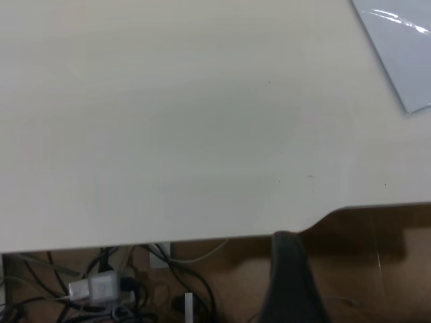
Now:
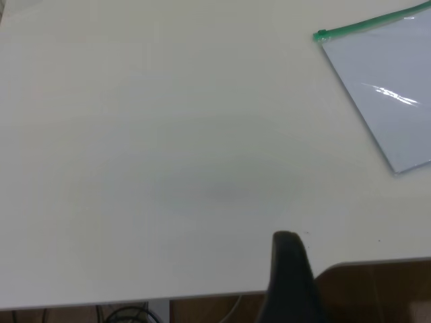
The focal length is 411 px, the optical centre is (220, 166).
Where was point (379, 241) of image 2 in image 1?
[385, 184]
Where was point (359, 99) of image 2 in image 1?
[373, 29]
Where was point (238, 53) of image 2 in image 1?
out of view
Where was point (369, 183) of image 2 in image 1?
[378, 124]
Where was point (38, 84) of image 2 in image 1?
[21, 12]
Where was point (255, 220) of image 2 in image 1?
[258, 163]
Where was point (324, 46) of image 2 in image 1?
out of view
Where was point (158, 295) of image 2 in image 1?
[160, 239]
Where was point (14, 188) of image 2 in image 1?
[4, 129]
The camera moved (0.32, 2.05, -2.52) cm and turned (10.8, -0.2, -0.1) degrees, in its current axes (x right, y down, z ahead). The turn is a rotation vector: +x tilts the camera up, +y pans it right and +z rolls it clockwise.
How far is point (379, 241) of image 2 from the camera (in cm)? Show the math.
In image 1: (385, 184)
Lens distortion: small
Without the rotation = (385, 184) rotated by (-10.8, 0.2, 0.1) degrees = (391, 264)
Shift in y = 264 − 241 = 23 px
Pixels from centre = 264 − 166 = 98 px
Depth = (focal length × move down − pixels from centre × move ahead) / shift = (411 × 2.05 − 98 × (-2.52)) / 23 = (842.55 − (-246.96)) / 23 = 1089.51 / 23 = 47.4 cm
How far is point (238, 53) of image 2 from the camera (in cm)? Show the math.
In image 1: out of view, so can't triangulate
Depth by eye ≈ 58.4 cm
